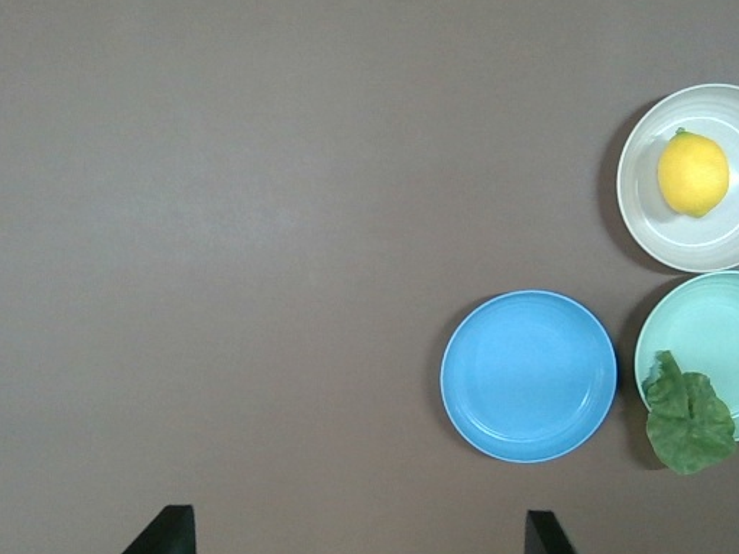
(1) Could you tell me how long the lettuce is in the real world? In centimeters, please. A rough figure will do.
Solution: 14 centimeters
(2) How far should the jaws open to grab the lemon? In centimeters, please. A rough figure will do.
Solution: 7 centimeters
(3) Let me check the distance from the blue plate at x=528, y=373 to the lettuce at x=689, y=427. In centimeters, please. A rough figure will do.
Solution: 19 centimeters
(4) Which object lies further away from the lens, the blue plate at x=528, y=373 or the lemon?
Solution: the blue plate
